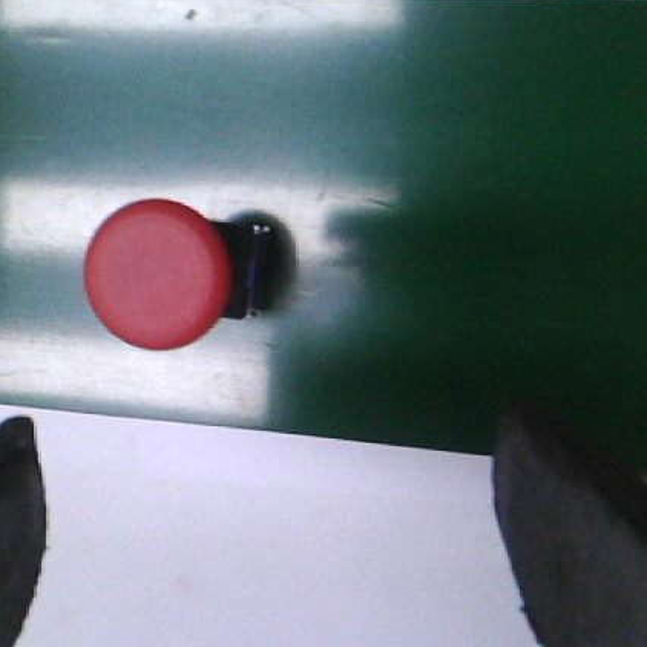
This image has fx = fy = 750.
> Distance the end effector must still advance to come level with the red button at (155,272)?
Roughly 0.059 metres ahead of the tips.
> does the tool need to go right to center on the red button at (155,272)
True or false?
False.
